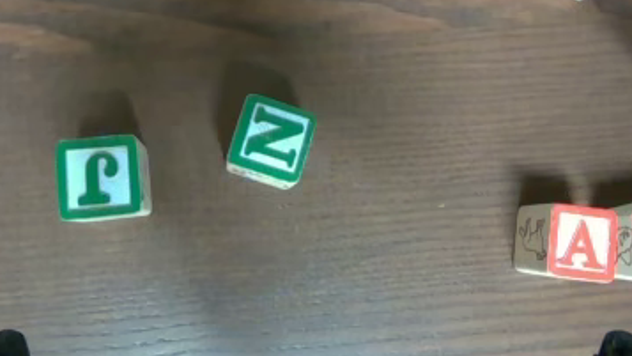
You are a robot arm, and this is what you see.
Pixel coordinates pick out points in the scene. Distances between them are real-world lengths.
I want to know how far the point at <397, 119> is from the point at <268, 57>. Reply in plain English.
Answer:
~0.065 m
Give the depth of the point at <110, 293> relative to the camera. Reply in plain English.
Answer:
About 0.238 m from the camera.
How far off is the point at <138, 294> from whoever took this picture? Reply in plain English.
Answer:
Estimated at 0.240 m.
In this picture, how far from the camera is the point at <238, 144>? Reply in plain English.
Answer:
Around 0.221 m.
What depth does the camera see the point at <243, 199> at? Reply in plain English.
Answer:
Close to 0.250 m.
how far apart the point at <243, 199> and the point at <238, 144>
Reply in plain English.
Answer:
Somewhere around 0.036 m.
